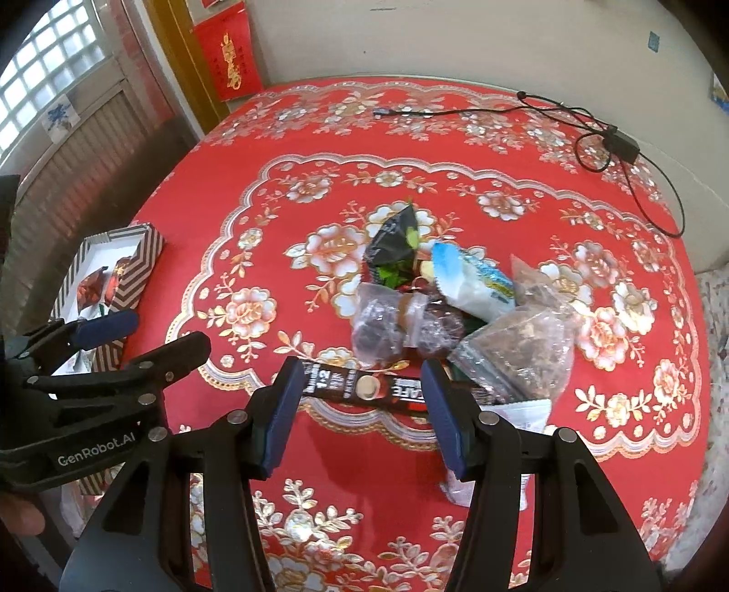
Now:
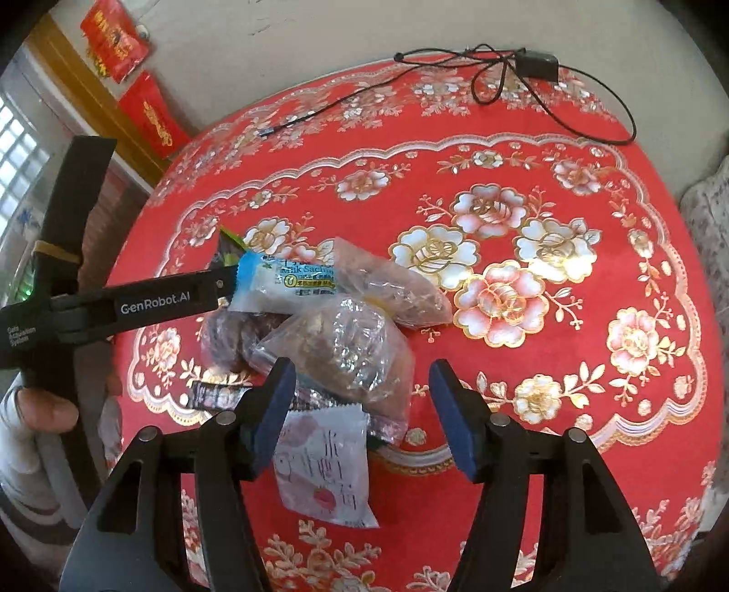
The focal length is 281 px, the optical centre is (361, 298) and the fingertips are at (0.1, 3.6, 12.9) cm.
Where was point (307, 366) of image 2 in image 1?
[509, 365]
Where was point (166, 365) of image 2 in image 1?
[248, 333]
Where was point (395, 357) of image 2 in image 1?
[570, 367]
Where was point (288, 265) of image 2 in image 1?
[483, 265]
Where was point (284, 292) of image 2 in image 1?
[484, 290]
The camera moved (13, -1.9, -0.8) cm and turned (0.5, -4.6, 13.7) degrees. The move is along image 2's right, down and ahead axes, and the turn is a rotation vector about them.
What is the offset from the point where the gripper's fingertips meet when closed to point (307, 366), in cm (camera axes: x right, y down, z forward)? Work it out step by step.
Same point in image 1: (509, 365)
Lens distortion: too large to triangulate
Depth by eye ≈ 13.9 cm
Right of the camera ≈ -2.8 cm
Down from the camera ≈ 3.5 cm
From the fingertips = (right, down, depth) - fingertips = (-2.8, 3.5, 13.9) - (0.1, 3.6, 12.9) = (-2.9, -0.1, 1.0) cm
Is that point where the fingertips would close? maybe
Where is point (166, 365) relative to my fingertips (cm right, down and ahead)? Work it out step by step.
Same point in image 1: (248, 333)
Lens distortion: too large to triangulate
Depth by eye ≈ 22.5 cm
Right of the camera ≈ -19.4 cm
Down from the camera ≈ 6.8 cm
From the fingertips = (right, down, depth) - fingertips = (-19.4, 6.8, 22.5) - (0.1, 3.6, 12.9) = (-19.5, 3.2, 9.6) cm
Is that point where the fingertips would close? no
